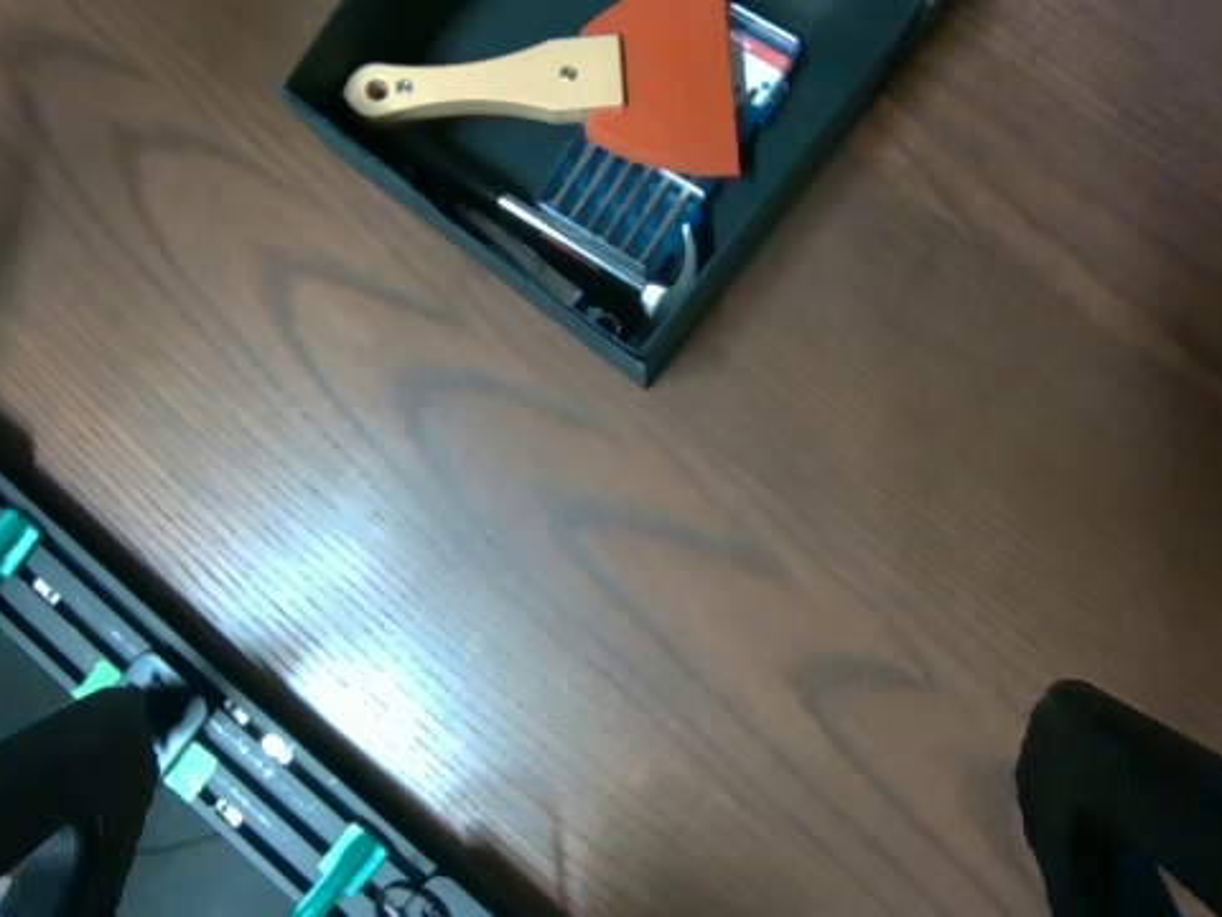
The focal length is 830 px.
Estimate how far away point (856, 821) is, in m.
0.38
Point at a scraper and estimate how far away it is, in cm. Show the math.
Location: (635, 77)
Edge pixels: (347, 89), (734, 89)
Span in pixels = 734 - 347 = 387 px
Actual span ≈ 17.7 cm
Depth = focal length * actual span / span in pixels = 830 * 17.7 / 387 = 38.0 cm
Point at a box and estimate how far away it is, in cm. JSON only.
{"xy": [441, 164], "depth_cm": 40.4}
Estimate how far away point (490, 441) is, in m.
0.41
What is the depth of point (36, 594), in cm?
41.6
